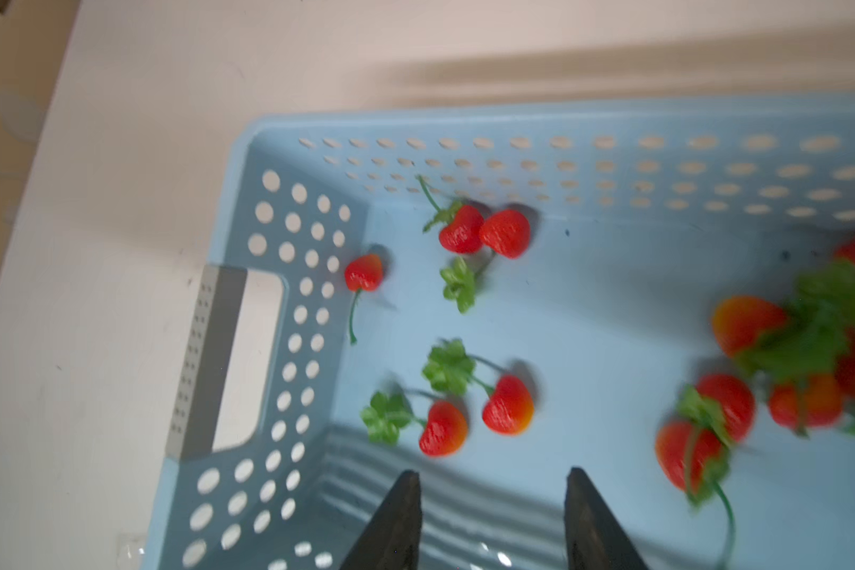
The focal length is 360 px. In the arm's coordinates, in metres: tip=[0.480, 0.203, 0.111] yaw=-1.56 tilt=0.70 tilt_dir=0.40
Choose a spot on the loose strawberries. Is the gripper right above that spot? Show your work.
Loose strawberries: at (508, 406)
Spot straight below the gripper: (537, 430)
Error right in the picture ≈ -0.012 m
Error up in the picture ≈ 0.012 m
Picture right, in the arm's axes = (cos(yaw), sin(yaw)) = (cos(-1.56), sin(-1.56)) = (0.011, -1.000)
Picture up, in the arm's axes = (-sin(yaw), cos(yaw)) = (1.000, 0.011)
Move = error right × picture right + error up × picture up = -0.012 × (0.011, -1.000) + 0.012 × (1.000, 0.011) = (0.012, 0.012) m
Goal = tip + move = (0.480, 0.203) + (0.012, 0.012) = (0.492, 0.215) m
Distance to move = √(0.012² + 0.012²) = 0.017 m
Lined up (within 0.02 m)? 0.017 < 0.02, so yes
